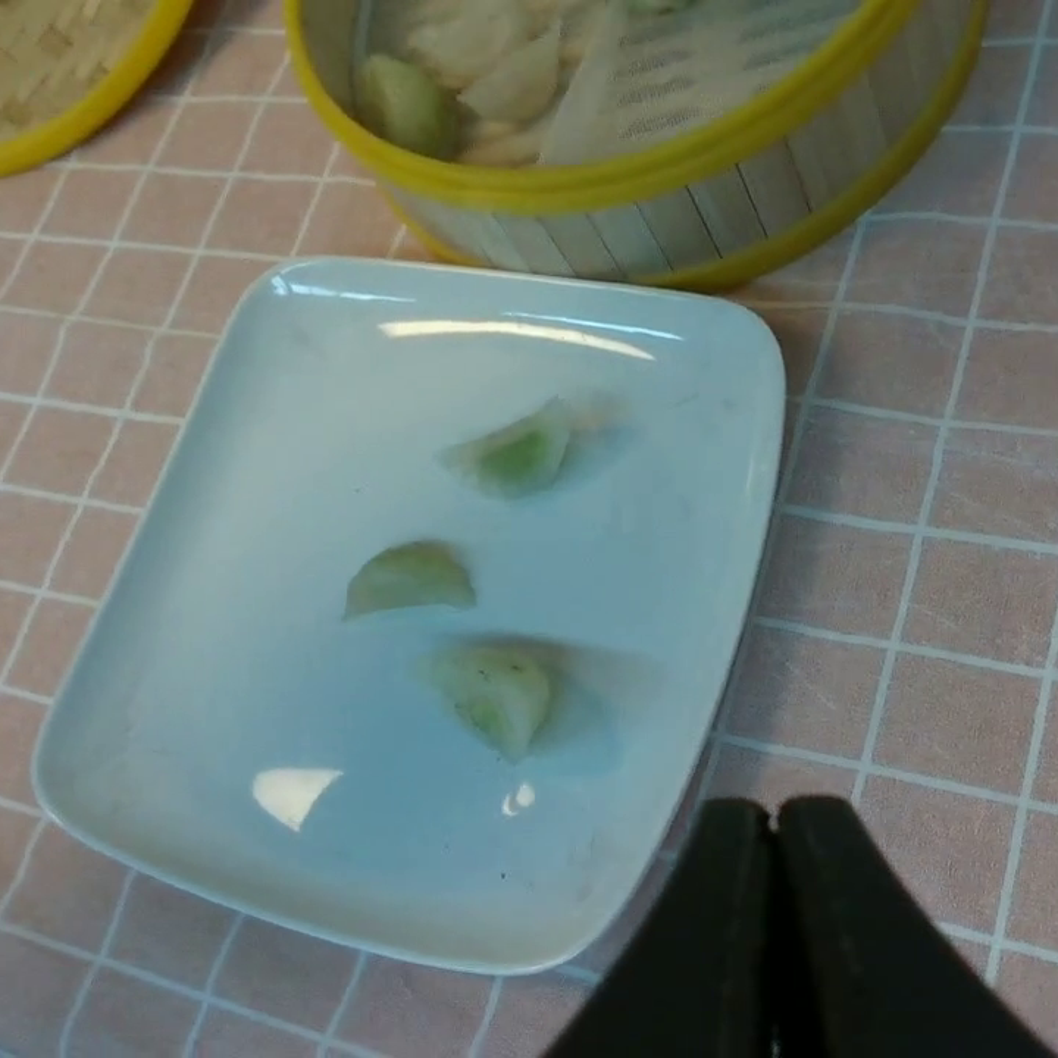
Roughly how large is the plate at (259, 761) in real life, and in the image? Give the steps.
Actual span ≈ 23.6 cm
Edges: (304, 931), (537, 278)
Span in the image = sqrt((537 - 304)^2 + (931 - 278)^2) = 693 px
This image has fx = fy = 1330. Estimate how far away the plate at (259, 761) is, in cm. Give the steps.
Distance from the camera = focal length * actual span / span in the image = 1330 * 23.6 / 693 = 45.3 cm
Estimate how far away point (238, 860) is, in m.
0.444
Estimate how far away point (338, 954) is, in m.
0.424
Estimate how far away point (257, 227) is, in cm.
56.8
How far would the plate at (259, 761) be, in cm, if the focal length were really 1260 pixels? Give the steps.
Distance from the camera = focal length * actual span / span in the image = 1260 * 23.6 / 693 = 42.9 cm
